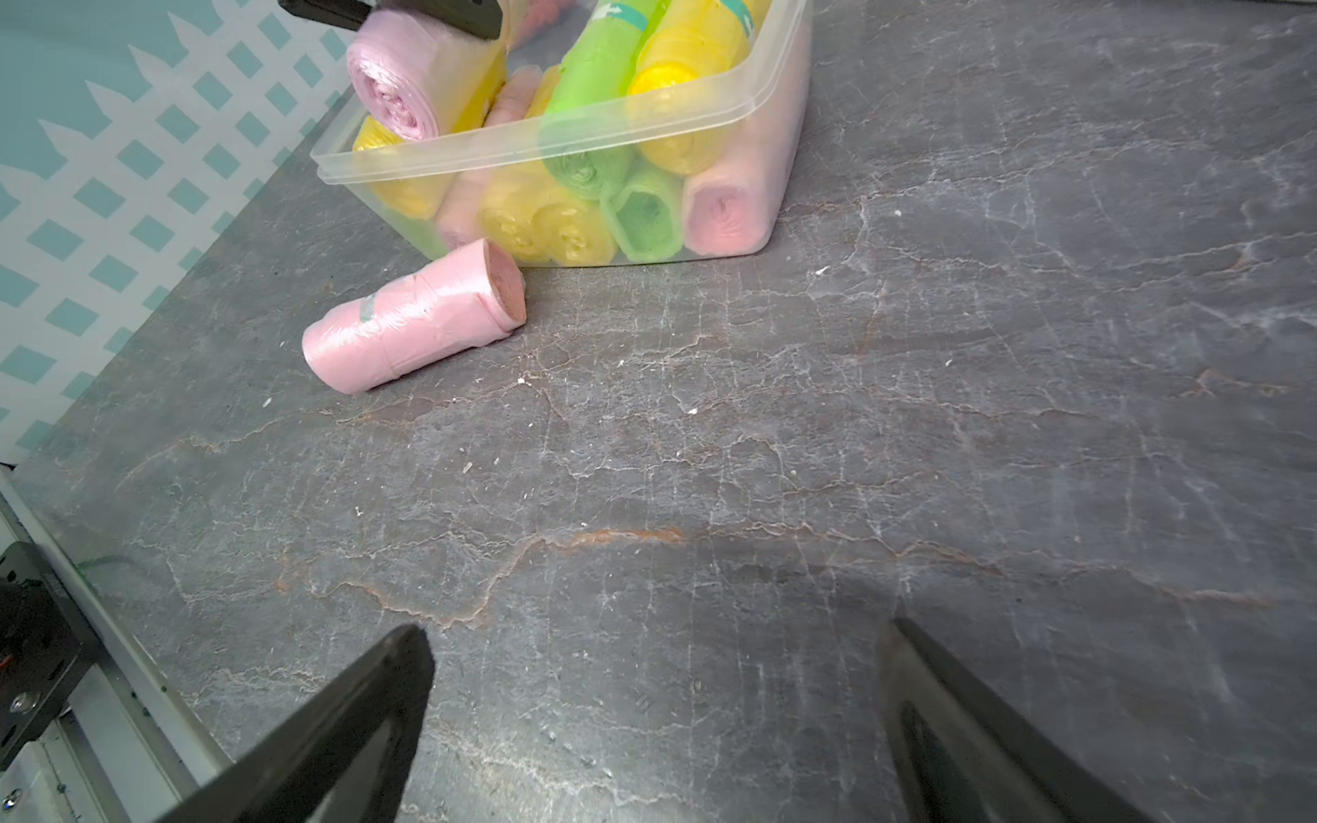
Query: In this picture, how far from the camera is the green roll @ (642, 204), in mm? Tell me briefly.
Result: The green roll @ (642, 204) has a depth from the camera of 240 millimetres.
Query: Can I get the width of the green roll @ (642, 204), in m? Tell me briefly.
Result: For the green roll @ (642, 204), the width is 0.043 metres.
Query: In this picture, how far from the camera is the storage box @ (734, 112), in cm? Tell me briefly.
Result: The estimated depth of the storage box @ (734, 112) from the camera is 17.9 centimetres.
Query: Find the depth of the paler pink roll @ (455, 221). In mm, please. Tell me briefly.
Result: From where the picture was taken, the paler pink roll @ (455, 221) is about 298 millimetres away.
